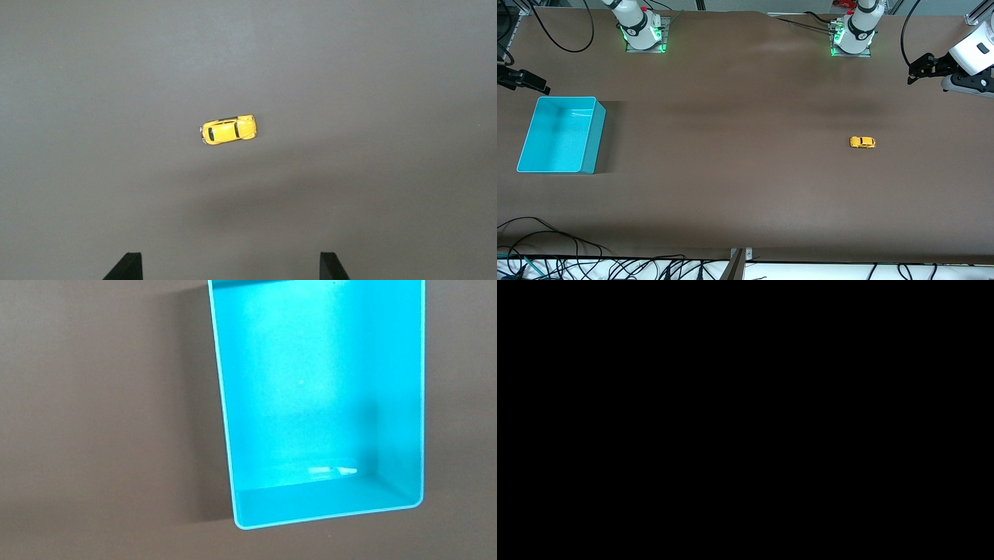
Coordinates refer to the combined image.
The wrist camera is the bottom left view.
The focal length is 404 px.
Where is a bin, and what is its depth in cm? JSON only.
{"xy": [399, 384], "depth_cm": 51.3}
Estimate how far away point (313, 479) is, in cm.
60.2
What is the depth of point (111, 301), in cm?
54.2
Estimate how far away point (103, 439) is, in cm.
58.3
